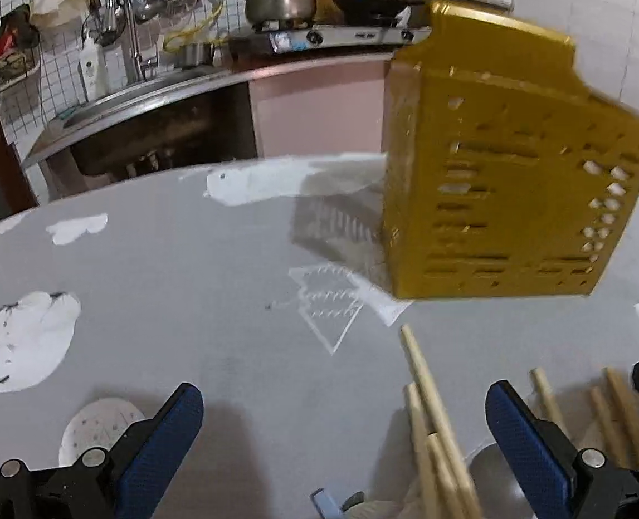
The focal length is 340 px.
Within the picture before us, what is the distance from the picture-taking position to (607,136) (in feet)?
0.392

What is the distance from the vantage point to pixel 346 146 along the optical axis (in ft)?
4.015

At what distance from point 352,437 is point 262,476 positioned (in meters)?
0.044

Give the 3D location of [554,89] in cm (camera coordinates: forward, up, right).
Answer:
(17.3, 12.1, 15.5)

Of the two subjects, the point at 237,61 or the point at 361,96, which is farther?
the point at 361,96

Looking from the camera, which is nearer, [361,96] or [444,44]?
[444,44]

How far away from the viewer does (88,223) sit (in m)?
0.280

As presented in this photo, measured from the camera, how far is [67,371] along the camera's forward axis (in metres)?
0.161

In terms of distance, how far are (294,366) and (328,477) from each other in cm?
5.9

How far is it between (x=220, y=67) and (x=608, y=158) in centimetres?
109.2

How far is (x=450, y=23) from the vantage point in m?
0.157

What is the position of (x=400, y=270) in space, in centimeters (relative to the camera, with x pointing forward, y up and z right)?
(18.5, -0.6, 4.4)

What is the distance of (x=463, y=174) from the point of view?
5.68 inches

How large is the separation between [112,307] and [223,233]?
96mm

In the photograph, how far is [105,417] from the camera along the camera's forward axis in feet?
0.465

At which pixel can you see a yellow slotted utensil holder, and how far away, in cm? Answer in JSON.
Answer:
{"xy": [504, 170], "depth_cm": 14.0}

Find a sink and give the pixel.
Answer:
(120, 103)

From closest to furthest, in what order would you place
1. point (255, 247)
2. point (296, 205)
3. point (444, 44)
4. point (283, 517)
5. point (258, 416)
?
point (283, 517) → point (258, 416) → point (444, 44) → point (255, 247) → point (296, 205)

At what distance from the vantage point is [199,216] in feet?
0.870
